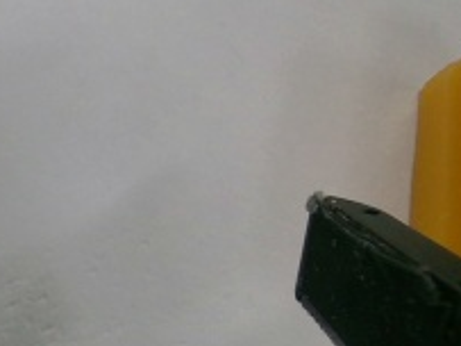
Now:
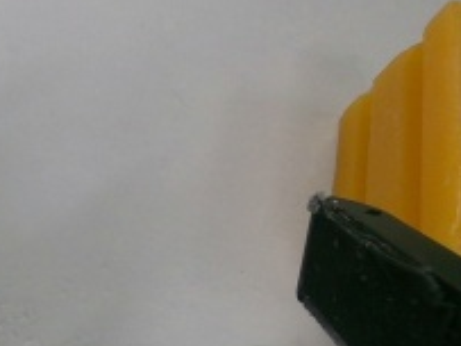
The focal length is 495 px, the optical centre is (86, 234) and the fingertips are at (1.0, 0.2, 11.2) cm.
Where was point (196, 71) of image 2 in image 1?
[255, 22]
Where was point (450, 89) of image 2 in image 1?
out of view
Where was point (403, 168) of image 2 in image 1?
out of view
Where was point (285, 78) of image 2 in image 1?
[356, 39]
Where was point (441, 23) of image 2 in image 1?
out of view
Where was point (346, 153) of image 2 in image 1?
[432, 131]
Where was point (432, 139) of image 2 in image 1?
out of view
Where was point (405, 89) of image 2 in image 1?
out of view
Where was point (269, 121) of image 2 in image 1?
[338, 88]
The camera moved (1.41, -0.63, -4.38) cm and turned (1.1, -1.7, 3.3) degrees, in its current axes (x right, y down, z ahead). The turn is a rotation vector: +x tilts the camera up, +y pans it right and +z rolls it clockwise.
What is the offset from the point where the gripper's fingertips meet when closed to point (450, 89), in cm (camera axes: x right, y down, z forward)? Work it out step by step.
Same point in image 1: out of view, so can't triangulate
Estimated depth ≈ 16.6 cm
Right of the camera ≈ 12.4 cm
Down from the camera ≈ -4.9 cm
From the fingertips = (right, down, depth) - fingertips = (12.4, -4.9, 16.6) - (1.0, 0.2, 11.2) = (11.4, -5.1, 5.4) cm
If I closed now, would that point be between the fingertips? no
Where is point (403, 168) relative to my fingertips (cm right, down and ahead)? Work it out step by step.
Same point in image 1: out of view, so can't triangulate
Estimated depth ≈ 17.5 cm
Right of the camera = (x - centre x) · depth / focal length = (403 - 86) · 17.5 / 495 = 11.2 cm
Down from the camera = (y - centre y) · depth / focal length = (168 - 234) · 17.5 / 495 = -2.3 cm
From the fingertips = (right, down, depth) - fingertips = (11.2, -2.3, 17.5) - (1.0, 0.2, 11.2) = (10.2, -2.5, 6.3) cm
If I closed now, would that point be between the fingertips? no
